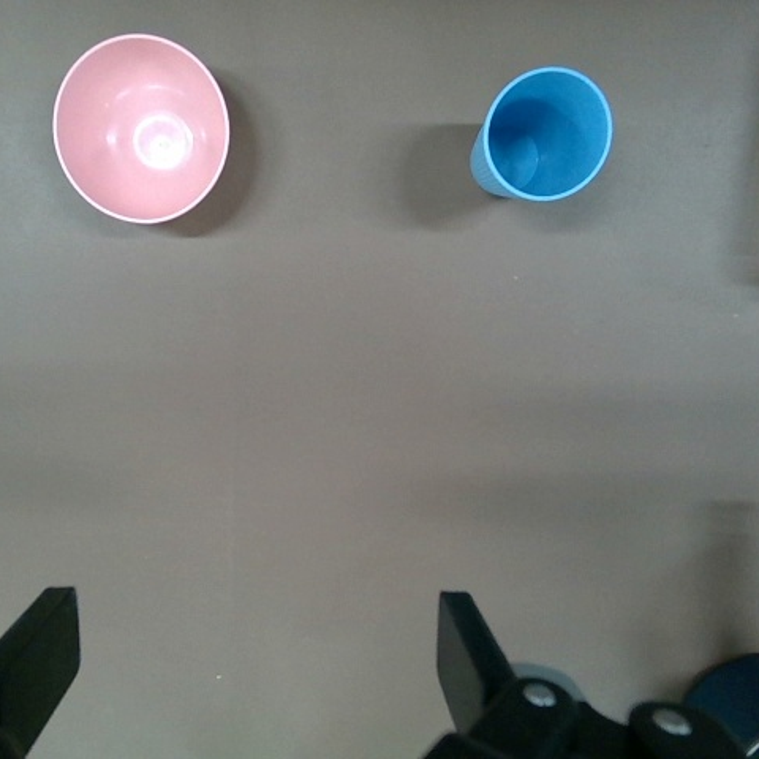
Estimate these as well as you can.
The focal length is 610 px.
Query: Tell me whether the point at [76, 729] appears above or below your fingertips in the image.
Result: below
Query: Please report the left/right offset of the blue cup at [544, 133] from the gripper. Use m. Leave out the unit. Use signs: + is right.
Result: 0.20
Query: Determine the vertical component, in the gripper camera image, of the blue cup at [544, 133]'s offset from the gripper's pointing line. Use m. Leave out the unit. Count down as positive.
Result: -0.22
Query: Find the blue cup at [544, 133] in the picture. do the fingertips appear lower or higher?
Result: lower
